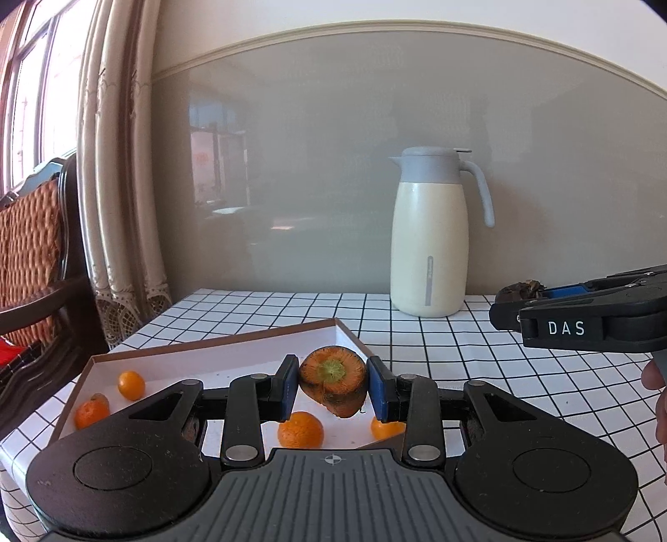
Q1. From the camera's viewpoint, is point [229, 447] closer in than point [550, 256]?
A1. yep

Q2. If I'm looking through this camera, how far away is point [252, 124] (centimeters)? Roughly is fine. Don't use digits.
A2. fifty-seven centimetres

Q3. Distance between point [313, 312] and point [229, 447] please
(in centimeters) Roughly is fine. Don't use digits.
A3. forty-eight centimetres

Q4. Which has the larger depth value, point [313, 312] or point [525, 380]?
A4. point [313, 312]

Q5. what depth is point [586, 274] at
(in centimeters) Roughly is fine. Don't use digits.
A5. fifty-four centimetres

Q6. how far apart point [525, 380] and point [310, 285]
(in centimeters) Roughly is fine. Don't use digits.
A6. forty-six centimetres

